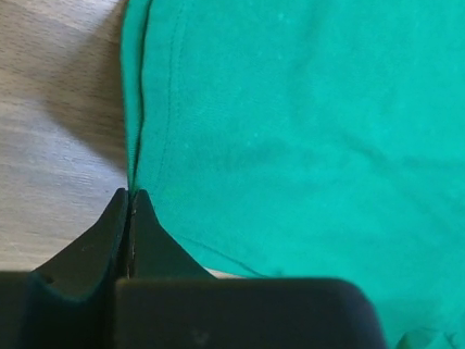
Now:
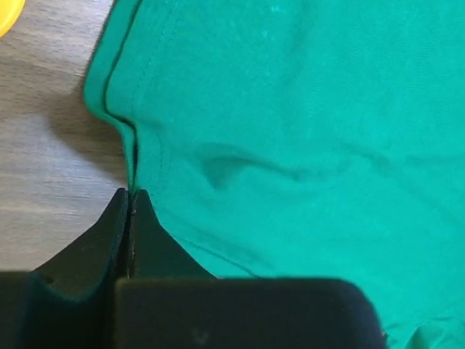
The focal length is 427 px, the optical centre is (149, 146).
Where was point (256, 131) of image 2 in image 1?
[270, 113]
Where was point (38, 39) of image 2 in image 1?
[73, 0]
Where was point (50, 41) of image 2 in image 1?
[84, 3]
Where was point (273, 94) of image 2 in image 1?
[288, 77]
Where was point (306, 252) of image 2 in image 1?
[307, 241]
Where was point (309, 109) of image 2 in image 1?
[321, 96]
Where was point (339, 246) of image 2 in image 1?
[338, 238]
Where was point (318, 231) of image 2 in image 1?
[320, 220]
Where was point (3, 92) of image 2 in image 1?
[35, 49]
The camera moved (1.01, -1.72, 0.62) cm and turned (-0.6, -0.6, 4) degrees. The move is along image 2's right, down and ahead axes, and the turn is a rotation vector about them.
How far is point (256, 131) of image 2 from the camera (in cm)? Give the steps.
In image 1: (270, 113)
Lens distortion: small
Without the rotation = (270, 113) rotated by (0.6, 0.6, -4) degrees = (272, 100)
Parallax in y = 100 − 131 = -31 px
Pixels from centre = 100 − 146 = -46 px
Depth = (focal length × move down − pixels from centre × move ahead) ÷ parallax = (427 × (-1.72) − (-46) × 0.62) ÷ (-31) = (-734.44 − (-28.52)) ÷ (-31) = -705.92 ÷ (-31) = 22.8 cm
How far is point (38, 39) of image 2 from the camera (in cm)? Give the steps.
In image 1: (73, 0)
Lens distortion: small
Without the rotation = (73, 0) rotated by (0.6, 0.6, -4) degrees = (67, 1)
Parallax in y = 1 − 39 = -38 px
Pixels from centre = 1 − 146 = -145 px
Depth = (focal length × move down − pixels from centre × move ahead) ÷ parallax = (427 × (-1.72) − (-145) × 0.62) ÷ (-38) = (-734.44 − (-89.9)) ÷ (-38) = -644.54 ÷ (-38) = 17.0 cm
